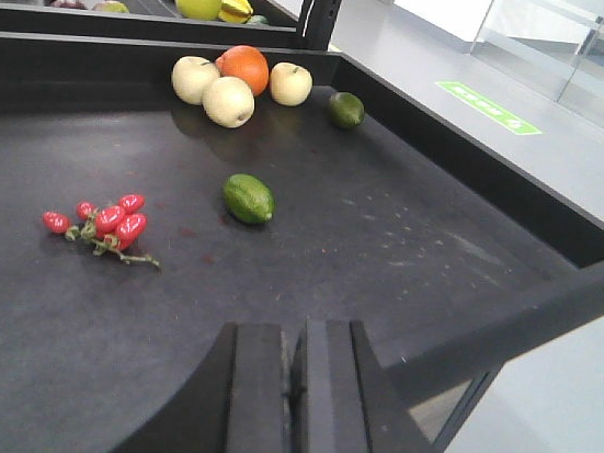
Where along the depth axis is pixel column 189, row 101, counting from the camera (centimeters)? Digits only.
91.4
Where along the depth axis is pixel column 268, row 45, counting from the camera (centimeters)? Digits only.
117.9
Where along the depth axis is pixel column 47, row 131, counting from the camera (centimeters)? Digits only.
74.5
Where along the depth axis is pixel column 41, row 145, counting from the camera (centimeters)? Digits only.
71.2
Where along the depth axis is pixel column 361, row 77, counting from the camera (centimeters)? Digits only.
112.7
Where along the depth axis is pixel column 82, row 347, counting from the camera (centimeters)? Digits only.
47.4
